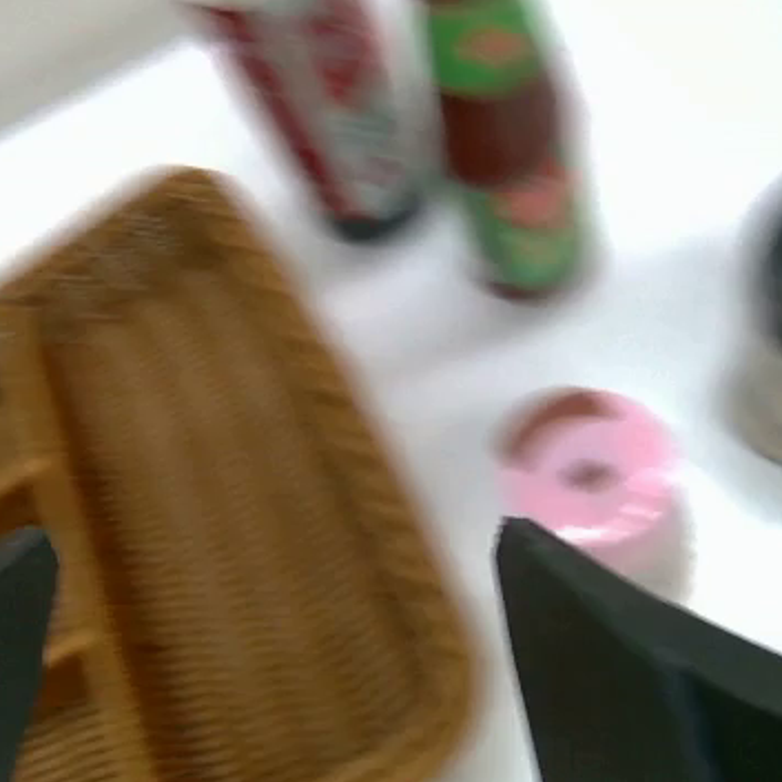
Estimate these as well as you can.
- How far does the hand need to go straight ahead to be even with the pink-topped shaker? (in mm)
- Around 63 mm to go.
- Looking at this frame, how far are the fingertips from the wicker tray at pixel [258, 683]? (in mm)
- About 211 mm.
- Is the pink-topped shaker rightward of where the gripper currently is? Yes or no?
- Yes
